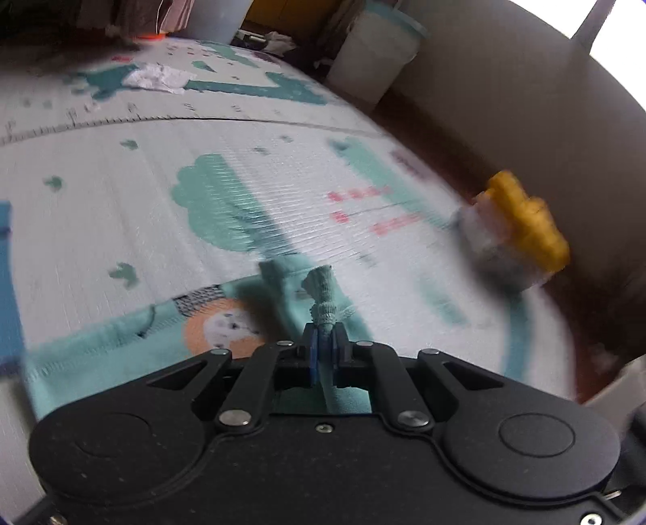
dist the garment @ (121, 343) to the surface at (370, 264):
0.270 metres.
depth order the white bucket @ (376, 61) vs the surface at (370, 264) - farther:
The white bucket @ (376, 61).
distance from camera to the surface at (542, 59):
0.859 metres.
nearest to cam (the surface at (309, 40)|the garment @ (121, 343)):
The garment @ (121, 343).
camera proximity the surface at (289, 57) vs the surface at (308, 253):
The surface at (308, 253).
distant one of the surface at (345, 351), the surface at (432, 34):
The surface at (432, 34).
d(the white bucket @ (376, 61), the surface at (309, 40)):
0.515 metres.
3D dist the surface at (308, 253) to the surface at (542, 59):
1.476 metres.
